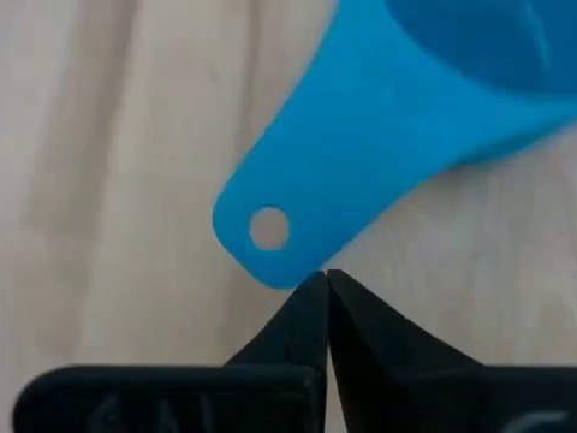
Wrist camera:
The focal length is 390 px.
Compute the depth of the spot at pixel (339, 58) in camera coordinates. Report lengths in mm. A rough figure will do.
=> 88 mm
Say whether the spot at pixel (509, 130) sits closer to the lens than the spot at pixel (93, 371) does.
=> Nope
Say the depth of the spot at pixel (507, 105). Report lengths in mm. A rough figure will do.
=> 84 mm
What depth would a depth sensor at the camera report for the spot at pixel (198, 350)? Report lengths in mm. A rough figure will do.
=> 125 mm
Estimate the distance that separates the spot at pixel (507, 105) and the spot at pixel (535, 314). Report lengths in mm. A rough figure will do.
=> 77 mm
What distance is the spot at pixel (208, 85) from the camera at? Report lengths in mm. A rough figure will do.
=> 144 mm
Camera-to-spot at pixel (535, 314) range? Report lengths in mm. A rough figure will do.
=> 126 mm
